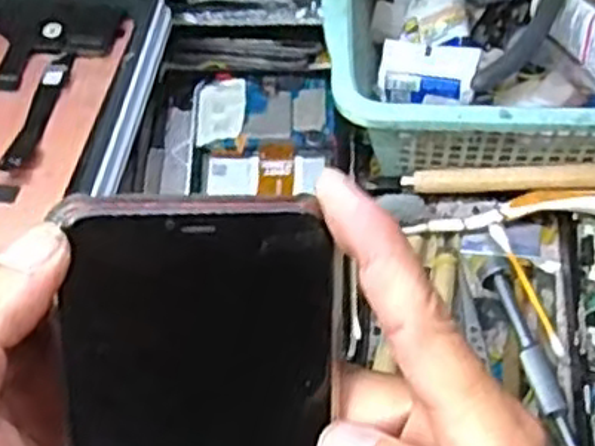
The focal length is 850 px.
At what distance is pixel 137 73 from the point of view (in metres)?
0.411

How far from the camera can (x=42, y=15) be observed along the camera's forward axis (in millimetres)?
438

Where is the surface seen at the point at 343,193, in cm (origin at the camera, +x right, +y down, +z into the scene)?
(1.3, -0.8, 22.9)

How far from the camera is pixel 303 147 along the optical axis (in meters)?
0.427

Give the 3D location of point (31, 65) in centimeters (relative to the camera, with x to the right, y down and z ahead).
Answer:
(-11.9, -7.0, 41.8)

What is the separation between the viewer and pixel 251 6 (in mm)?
466

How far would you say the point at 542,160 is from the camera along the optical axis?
40.9cm

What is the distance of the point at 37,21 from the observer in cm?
43.7

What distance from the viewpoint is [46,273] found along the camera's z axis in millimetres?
214

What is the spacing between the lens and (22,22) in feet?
1.435

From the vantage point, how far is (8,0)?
445 millimetres
